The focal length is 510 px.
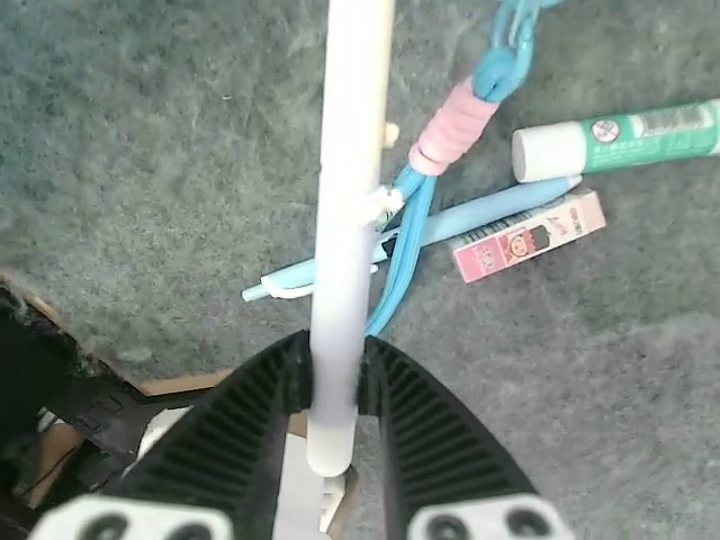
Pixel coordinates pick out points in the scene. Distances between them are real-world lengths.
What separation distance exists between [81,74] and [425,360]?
18.4cm

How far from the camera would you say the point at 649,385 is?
0.806 ft

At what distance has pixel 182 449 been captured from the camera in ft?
0.29

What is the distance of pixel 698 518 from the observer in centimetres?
28.2

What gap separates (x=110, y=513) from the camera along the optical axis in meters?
0.07

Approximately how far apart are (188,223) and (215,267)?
2.2 centimetres

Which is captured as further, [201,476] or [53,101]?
[53,101]

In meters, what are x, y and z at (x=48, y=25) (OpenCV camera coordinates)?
(-0.116, -0.089, 0.183)

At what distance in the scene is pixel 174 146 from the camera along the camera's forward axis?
0.656 feet

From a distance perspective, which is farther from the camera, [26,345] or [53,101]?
[26,345]

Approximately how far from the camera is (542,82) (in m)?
0.19

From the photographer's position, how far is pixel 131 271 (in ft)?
0.72

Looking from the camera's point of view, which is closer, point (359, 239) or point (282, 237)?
point (359, 239)

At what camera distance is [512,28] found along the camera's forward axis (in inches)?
7.21

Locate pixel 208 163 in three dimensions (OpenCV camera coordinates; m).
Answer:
(-0.064, -0.042, 0.202)

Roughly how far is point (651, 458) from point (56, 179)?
31.0 centimetres

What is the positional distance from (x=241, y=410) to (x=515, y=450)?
0.20 meters

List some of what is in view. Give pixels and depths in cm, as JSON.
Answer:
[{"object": "long white pen", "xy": [348, 204], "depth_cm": 11.0}, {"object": "small pink box", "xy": [528, 236], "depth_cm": 20.1}, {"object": "green-and-white glue stick", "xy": [618, 138], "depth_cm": 18.5}, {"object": "blue pen", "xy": [483, 219], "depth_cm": 20.3}, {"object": "pink wrap", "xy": [462, 113], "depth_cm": 15.3}]
